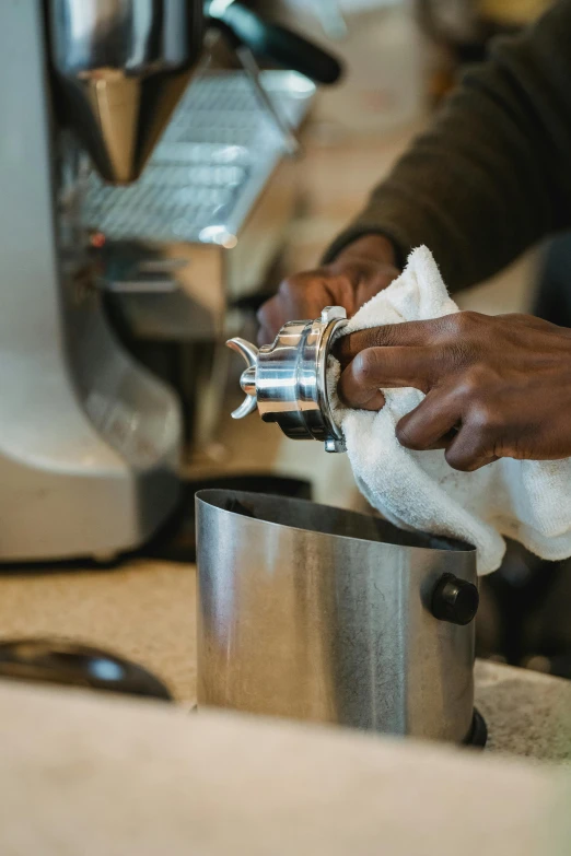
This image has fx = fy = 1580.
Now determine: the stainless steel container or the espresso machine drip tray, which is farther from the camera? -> the espresso machine drip tray
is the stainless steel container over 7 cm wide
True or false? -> true
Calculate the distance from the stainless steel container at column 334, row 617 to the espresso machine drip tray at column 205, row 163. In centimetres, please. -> 78.7 cm
